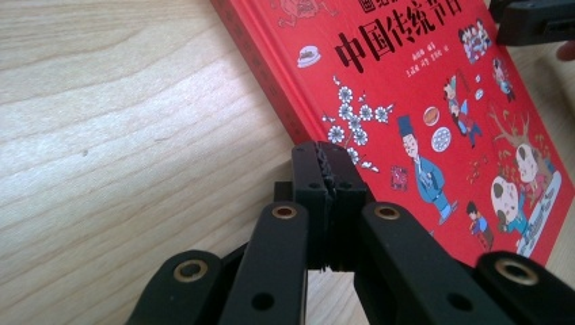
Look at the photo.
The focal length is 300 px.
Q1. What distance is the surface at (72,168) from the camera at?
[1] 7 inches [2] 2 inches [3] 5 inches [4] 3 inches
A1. 4

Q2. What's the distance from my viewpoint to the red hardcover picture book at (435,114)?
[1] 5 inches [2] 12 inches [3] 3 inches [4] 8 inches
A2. 1

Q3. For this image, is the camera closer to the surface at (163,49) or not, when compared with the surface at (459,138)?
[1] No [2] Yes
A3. 2

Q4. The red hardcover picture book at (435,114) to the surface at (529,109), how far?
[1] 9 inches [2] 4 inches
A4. 2

